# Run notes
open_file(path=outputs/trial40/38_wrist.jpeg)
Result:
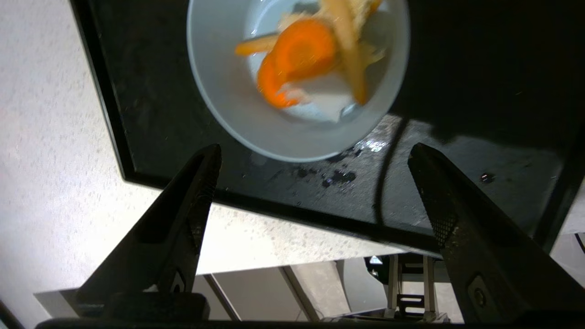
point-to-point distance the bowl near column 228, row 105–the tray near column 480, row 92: 156mm.
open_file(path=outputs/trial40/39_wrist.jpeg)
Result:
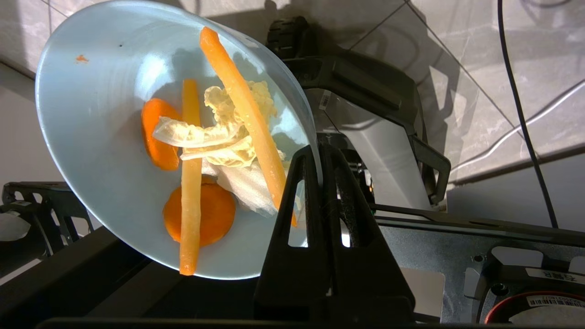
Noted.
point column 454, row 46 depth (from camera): 593mm.
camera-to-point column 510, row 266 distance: 361mm.
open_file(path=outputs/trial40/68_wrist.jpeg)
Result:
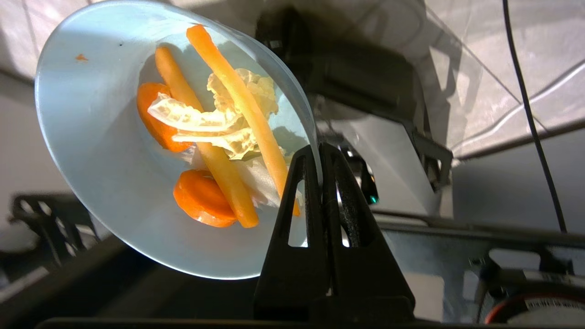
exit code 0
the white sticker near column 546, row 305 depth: 344mm.
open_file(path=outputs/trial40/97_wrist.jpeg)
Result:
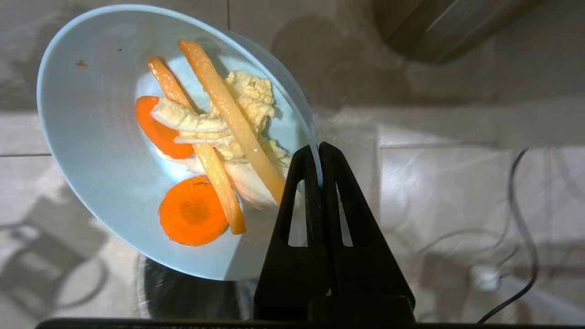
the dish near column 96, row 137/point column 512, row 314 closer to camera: The dish near column 96, row 137.
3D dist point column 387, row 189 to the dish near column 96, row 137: 540mm.
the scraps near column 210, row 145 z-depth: 138mm.
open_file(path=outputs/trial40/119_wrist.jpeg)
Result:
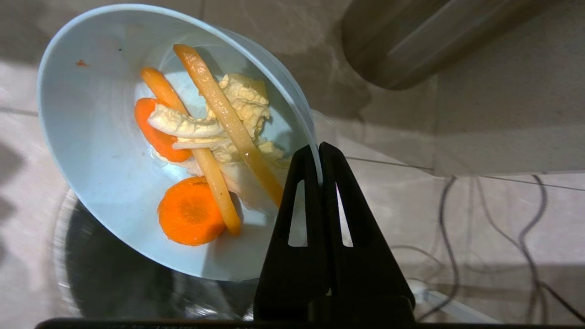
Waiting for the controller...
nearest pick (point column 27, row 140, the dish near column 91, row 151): The dish near column 91, row 151.
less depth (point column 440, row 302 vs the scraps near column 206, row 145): The scraps near column 206, row 145.
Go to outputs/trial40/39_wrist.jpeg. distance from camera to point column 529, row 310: 339mm.
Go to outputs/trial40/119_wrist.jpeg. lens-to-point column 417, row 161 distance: 660mm.
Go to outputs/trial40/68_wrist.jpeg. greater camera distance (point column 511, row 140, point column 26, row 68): Point column 26, row 68.
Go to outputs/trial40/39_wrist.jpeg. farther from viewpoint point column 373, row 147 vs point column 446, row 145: Point column 446, row 145.
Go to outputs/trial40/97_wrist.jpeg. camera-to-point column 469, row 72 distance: 622mm.
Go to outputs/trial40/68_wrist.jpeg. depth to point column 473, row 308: 374mm.
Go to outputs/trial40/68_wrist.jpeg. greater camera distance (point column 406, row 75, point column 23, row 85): Point column 23, row 85.
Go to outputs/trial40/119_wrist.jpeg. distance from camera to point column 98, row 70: 118mm.
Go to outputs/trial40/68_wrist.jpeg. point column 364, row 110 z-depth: 443mm.
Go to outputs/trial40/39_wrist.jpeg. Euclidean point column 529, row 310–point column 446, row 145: 548mm.
